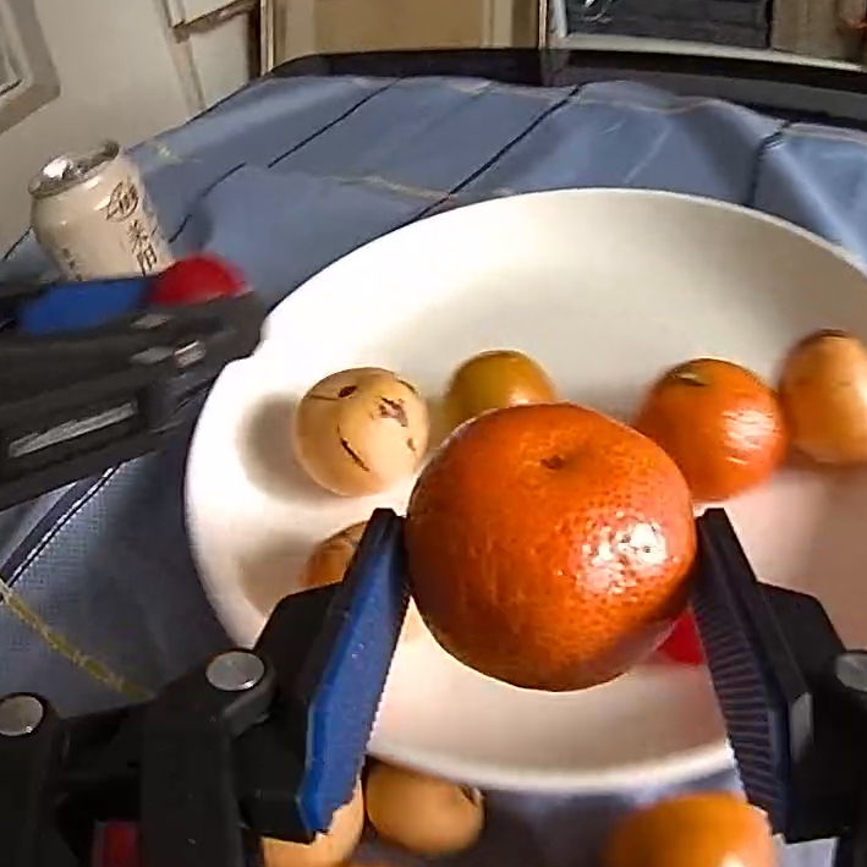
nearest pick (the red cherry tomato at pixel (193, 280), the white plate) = the red cherry tomato
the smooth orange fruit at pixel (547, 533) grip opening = 0.043 meters
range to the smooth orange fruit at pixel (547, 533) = 0.102 meters
